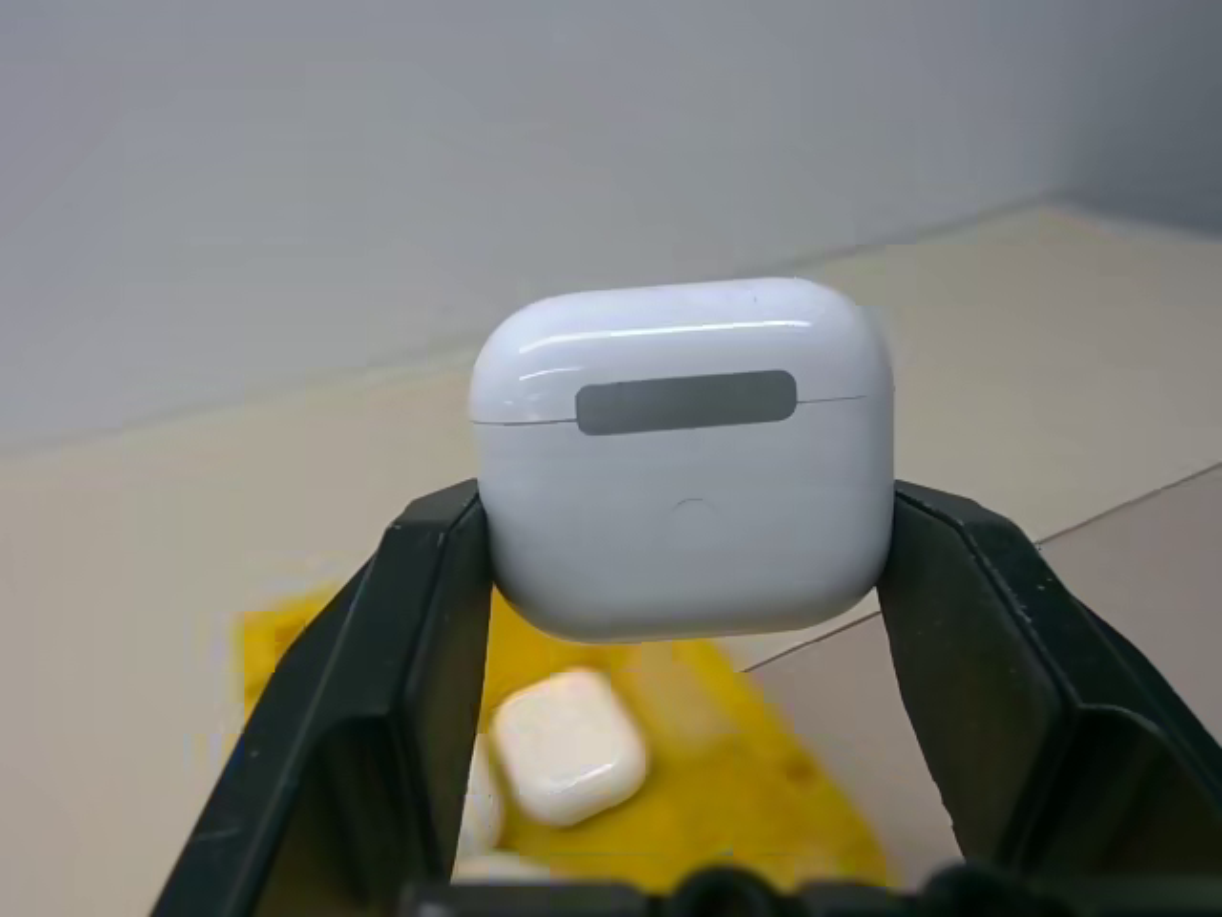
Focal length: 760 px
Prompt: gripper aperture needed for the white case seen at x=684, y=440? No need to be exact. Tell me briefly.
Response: Around 47 mm, I'd say.

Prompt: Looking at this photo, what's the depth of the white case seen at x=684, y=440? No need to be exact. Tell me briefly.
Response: Its depth is about 84 mm.

